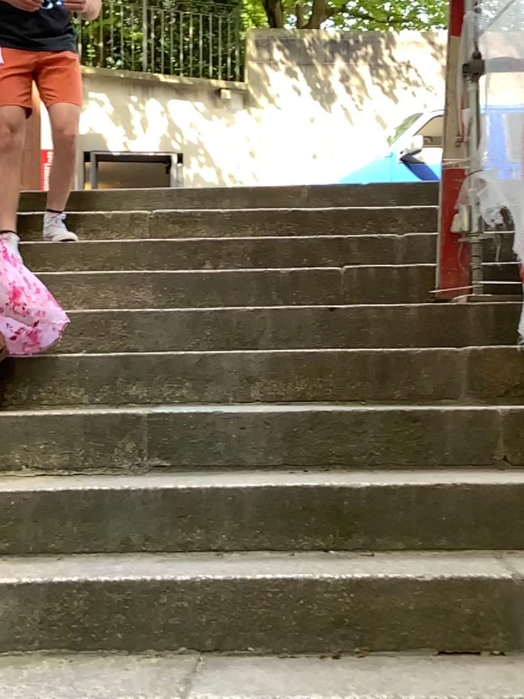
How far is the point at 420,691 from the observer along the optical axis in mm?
1960

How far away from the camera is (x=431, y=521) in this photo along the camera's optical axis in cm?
259

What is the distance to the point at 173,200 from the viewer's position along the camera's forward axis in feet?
16.0

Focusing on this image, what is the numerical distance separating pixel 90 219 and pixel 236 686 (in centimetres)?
302

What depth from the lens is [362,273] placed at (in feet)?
13.3

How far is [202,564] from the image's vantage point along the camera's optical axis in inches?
92.7

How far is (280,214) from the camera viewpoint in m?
4.66

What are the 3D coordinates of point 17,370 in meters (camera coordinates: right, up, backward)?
(-0.80, -0.07, -3.41)

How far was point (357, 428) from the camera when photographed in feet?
9.87

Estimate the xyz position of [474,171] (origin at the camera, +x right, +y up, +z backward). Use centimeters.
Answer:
(78, 65, -378)

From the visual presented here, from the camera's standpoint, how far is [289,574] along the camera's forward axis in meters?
2.32

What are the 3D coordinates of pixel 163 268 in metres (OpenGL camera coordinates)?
(-0.40, 0.33, -4.22)

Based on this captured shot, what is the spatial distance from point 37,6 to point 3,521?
2.43 m

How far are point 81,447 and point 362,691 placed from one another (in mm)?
1294

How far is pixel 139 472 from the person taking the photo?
286 cm
